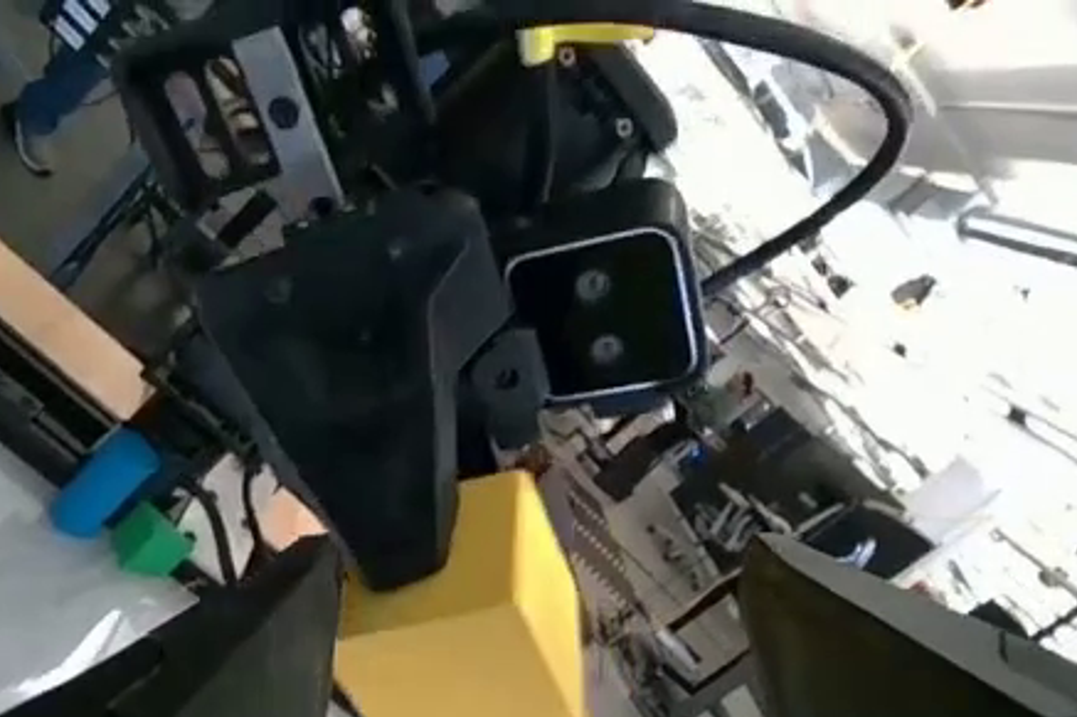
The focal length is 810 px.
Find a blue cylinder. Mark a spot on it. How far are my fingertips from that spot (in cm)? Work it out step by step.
Where the fingertips would meet: pixel (532, 580), depth ≈ 10.9 cm
Blue cylinder: pixel (124, 464), depth ≈ 44.2 cm
Forward = object depth − fingertip depth = 44.2 − 10.9 = 33.3 cm
Right of the fingertips ≈ -19.3 cm
Down from the fingertips ≈ -0.7 cm
Distance = √(forward² + right² + down²) = √(33.3² + (-19.3)² + (-0.7)²) = 38.5 cm
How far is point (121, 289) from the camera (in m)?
2.357
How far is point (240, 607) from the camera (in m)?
0.081
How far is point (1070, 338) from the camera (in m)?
3.762
